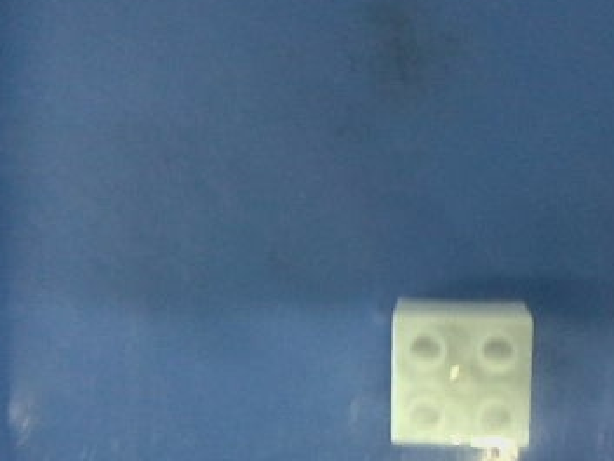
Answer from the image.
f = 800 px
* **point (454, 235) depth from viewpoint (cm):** 22.1
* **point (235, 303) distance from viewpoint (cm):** 23.1
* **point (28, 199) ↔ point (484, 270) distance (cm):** 13.1
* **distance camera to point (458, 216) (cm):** 22.0
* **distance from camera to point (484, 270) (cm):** 22.1
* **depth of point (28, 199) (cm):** 24.0
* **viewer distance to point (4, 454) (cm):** 24.8
